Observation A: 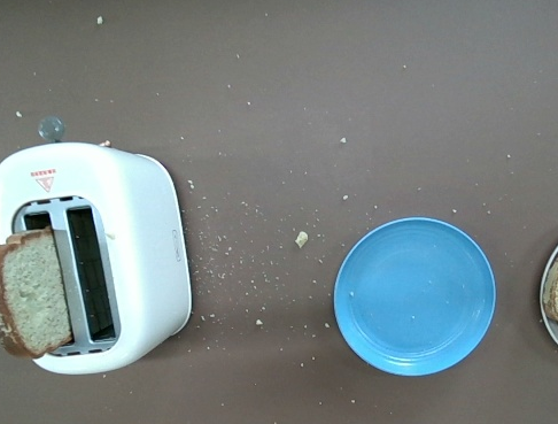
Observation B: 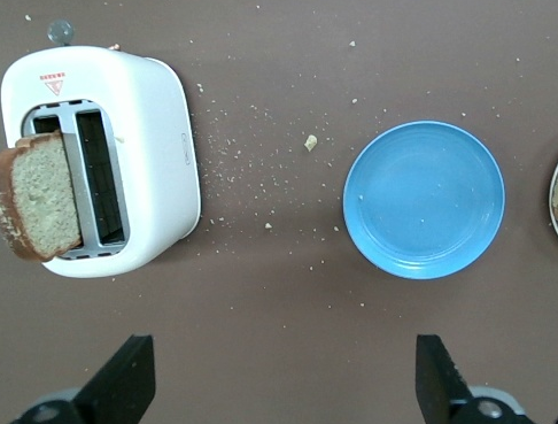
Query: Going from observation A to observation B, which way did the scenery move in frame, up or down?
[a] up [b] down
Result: [a] up
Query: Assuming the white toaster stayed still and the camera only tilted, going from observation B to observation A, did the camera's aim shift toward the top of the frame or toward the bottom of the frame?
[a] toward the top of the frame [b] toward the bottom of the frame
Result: [a] toward the top of the frame
